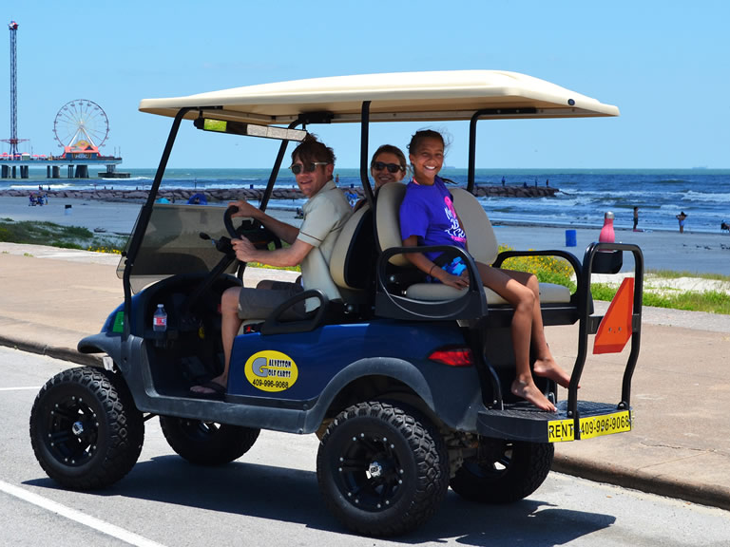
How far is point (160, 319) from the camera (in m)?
6.027
